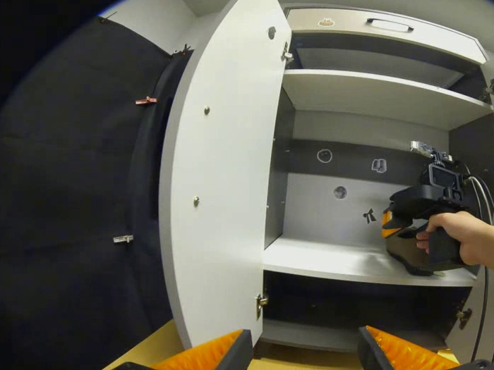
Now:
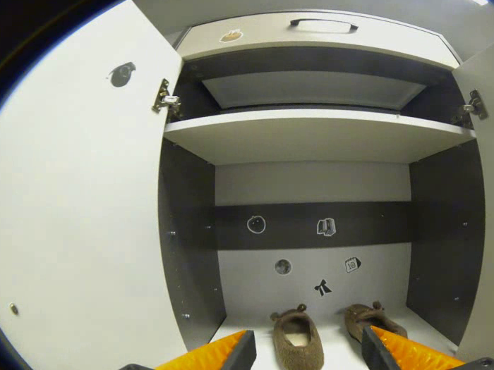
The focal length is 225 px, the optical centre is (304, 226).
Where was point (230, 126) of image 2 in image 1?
[322, 78]
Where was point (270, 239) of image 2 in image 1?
[334, 169]
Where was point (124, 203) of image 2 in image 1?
[264, 104]
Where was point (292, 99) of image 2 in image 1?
[363, 69]
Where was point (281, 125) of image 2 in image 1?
[361, 83]
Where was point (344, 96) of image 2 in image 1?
[403, 72]
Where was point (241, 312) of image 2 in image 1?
[298, 226]
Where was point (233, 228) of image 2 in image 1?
[305, 156]
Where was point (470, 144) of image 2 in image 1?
[490, 115]
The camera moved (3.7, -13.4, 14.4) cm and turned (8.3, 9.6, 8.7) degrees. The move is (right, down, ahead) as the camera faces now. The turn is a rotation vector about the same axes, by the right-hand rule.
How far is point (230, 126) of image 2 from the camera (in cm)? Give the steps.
Match in image 1: (322, 78)
Lens distortion: too large to triangulate
Estimated depth ≈ 28.3 cm
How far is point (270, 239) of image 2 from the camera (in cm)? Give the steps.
Match in image 1: (334, 169)
Lens distortion: too large to triangulate
Estimated depth ≈ 53.1 cm
